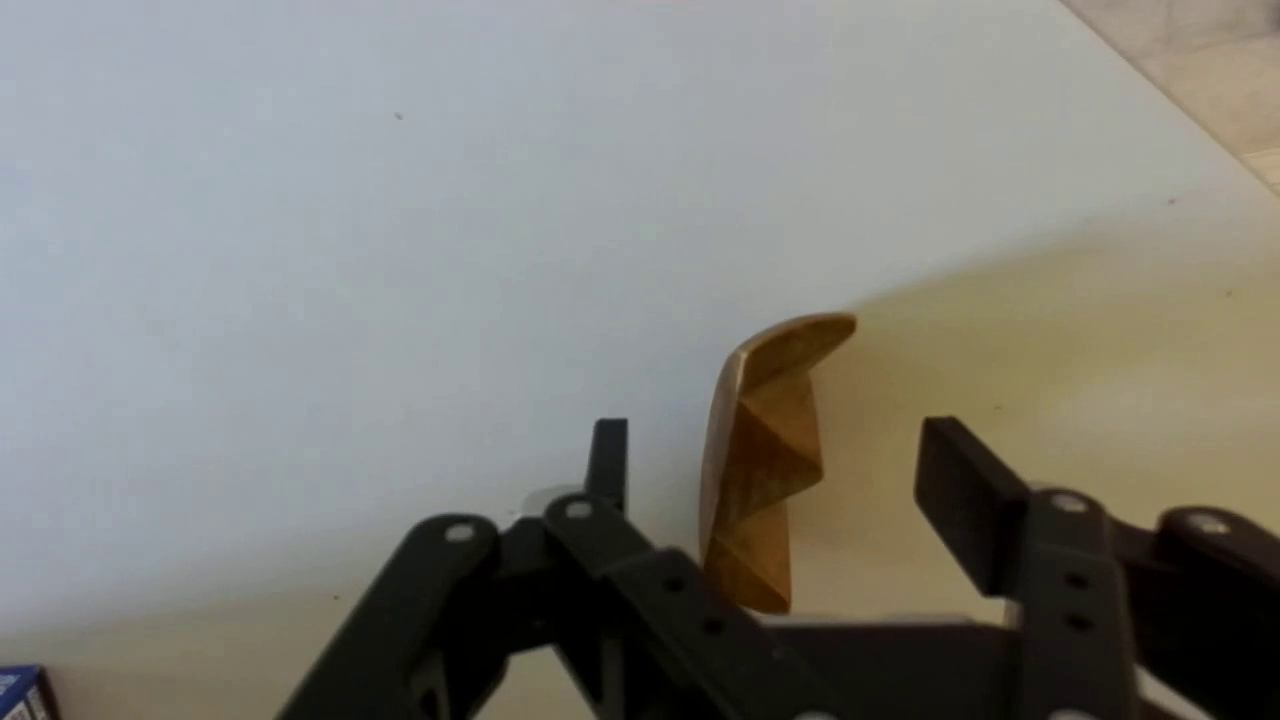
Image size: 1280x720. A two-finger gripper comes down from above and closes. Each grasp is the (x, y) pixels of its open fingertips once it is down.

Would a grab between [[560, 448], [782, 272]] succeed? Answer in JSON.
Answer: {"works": false, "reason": "misses"}

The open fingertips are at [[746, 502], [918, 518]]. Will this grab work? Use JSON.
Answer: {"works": false, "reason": "finger_hits_object"}

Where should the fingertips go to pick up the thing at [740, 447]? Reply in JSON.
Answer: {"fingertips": [[667, 429], [847, 455]]}

